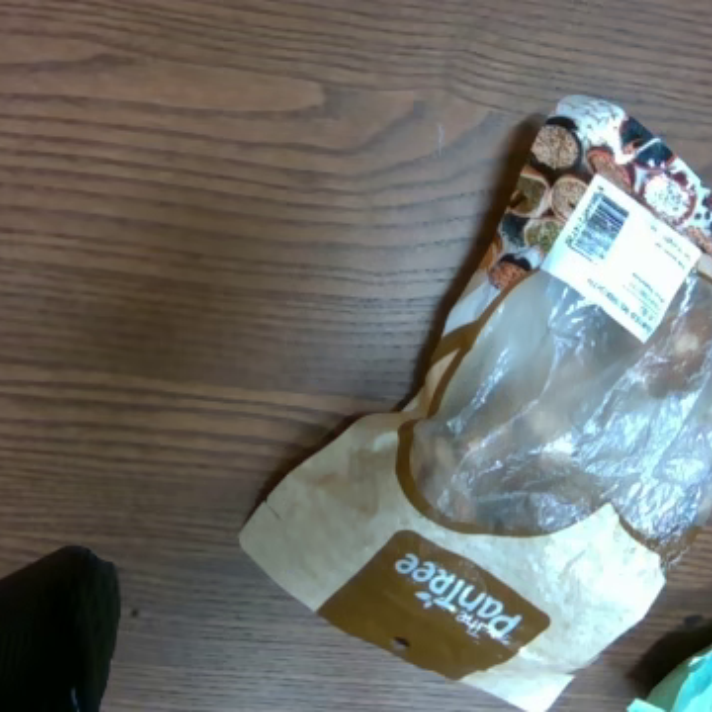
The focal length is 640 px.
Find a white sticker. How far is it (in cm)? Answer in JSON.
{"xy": [622, 258], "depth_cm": 21.6}
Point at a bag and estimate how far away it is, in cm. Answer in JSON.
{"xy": [477, 531], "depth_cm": 22.2}
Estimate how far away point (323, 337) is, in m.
0.26
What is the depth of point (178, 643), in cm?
26.5
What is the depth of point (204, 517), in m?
0.26
